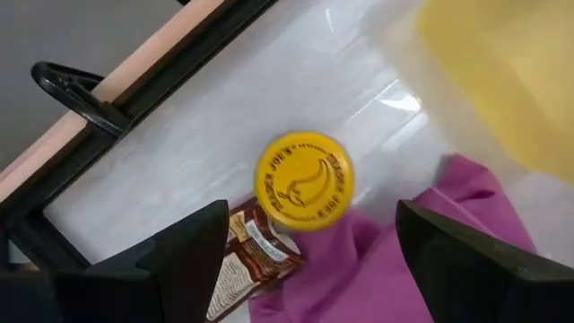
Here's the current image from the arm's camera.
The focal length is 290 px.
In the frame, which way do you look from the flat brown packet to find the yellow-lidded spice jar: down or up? Up.
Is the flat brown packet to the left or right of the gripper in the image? Left.
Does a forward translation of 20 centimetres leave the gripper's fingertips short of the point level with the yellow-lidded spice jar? No.
